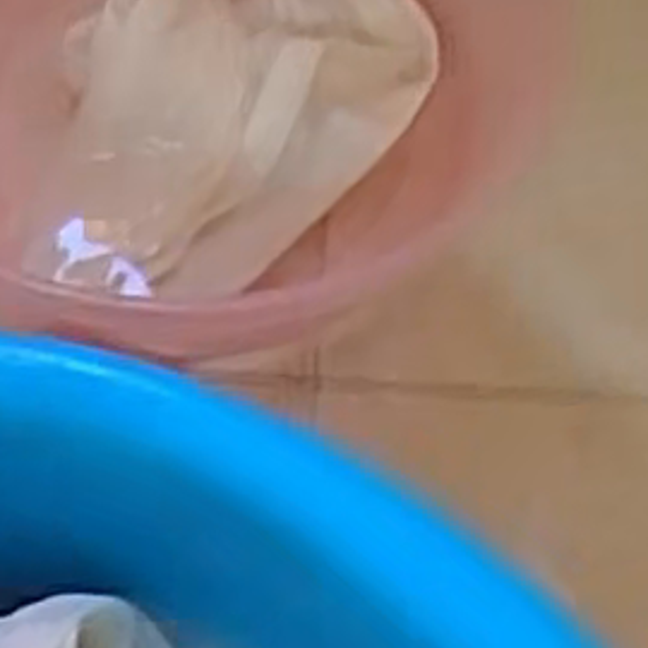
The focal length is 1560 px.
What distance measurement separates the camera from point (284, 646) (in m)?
0.44

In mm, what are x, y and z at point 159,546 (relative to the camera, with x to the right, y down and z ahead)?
(-45, 61, 441)

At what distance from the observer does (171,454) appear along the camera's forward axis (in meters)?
0.41

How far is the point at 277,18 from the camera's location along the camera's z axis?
0.64 m

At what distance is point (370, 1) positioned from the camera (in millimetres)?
651

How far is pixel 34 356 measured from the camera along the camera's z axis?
417 mm

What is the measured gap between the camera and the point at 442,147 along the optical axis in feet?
2.10

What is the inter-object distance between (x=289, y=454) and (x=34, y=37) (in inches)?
11.93

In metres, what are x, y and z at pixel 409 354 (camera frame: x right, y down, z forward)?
(0.033, 0.011, 0.605)

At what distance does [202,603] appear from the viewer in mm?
452

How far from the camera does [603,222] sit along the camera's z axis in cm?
64.1

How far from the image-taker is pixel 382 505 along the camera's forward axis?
41.2cm

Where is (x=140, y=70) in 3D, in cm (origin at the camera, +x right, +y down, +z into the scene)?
(-7.4, -10.2, 62.6)

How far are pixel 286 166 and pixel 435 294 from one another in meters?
0.08
